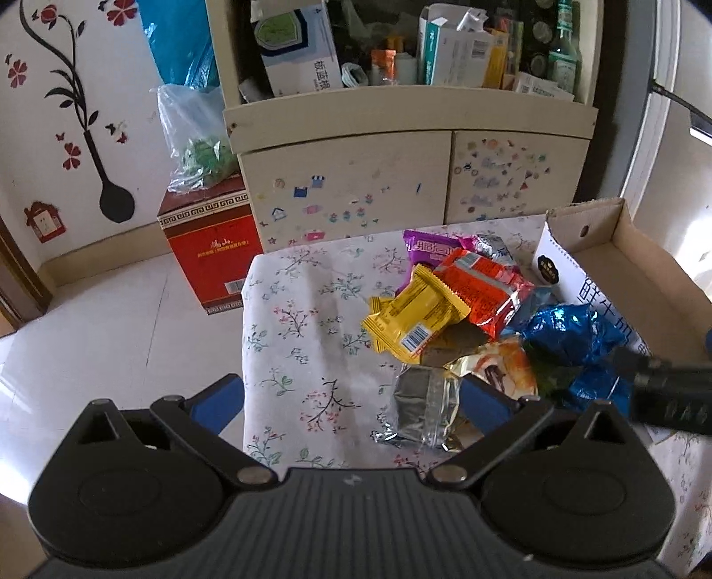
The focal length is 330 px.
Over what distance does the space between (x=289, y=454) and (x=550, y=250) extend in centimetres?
35.2

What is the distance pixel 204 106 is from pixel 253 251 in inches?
12.55

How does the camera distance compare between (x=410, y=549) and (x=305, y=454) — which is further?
(x=305, y=454)

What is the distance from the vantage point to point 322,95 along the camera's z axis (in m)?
0.315

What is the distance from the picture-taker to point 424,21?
28.1 centimetres

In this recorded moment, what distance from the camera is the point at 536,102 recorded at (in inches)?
13.55

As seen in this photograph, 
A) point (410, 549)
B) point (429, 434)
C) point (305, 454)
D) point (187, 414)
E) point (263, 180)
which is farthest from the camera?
point (263, 180)

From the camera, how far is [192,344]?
0.694m

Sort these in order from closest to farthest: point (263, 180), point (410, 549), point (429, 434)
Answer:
1. point (410, 549)
2. point (429, 434)
3. point (263, 180)

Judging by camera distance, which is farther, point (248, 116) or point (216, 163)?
point (216, 163)

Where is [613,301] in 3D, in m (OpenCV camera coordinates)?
(0.337, 0.005, 0.326)

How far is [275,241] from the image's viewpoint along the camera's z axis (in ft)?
1.462

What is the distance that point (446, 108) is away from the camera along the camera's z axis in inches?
13.56

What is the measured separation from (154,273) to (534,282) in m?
0.979

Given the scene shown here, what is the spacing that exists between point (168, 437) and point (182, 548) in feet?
0.145

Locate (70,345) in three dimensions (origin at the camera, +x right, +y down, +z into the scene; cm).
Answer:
(-83.3, 14.1, 71.0)

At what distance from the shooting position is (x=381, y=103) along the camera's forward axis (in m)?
0.332

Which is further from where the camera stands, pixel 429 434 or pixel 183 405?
pixel 429 434

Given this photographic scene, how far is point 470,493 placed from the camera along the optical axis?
55 mm

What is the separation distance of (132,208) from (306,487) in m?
1.048

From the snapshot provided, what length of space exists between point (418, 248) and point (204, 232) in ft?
1.423

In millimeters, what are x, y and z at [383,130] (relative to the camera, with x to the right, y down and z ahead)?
(38, -199, 357)

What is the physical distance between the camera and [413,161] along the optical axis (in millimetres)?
392
